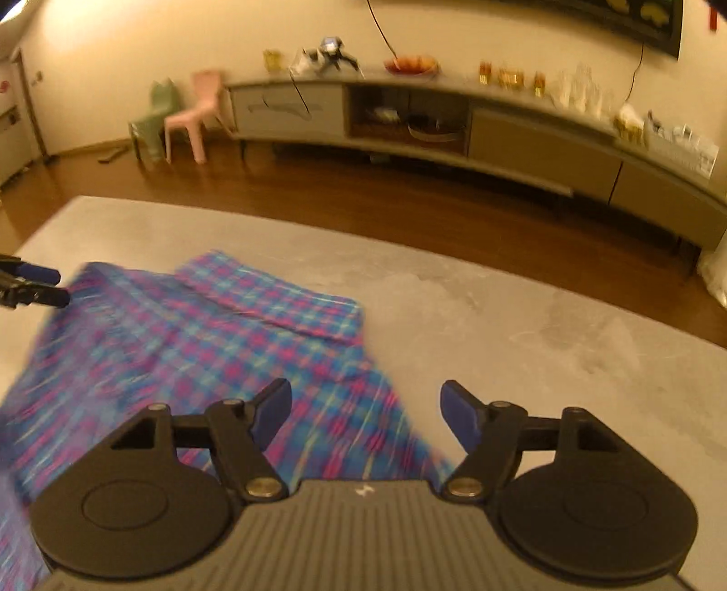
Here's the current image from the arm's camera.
<question>Distance of the shirt at (191, 346) from the lens?</question>
<answer>Around 9.4in.</answer>
<question>Distance of the pink chair at (200, 114) from the lens?</question>
<answer>Around 63.1in.</answer>
<question>Distance of the spot at (631, 404) from the lens?</question>
<answer>Around 7.6in.</answer>
<question>Distance of the spot at (353, 138) from the lens?</question>
<answer>Around 51.1in.</answer>
<question>Distance of the green chair at (152, 118) from the lens?</question>
<answer>Around 65.6in.</answer>
<question>Distance of the spot at (549, 355) from the lens?</question>
<answer>Around 9.0in.</answer>
<question>Looking at this photo, what's the depth of the spot at (349, 317)?</question>
<answer>Around 10.1in.</answer>
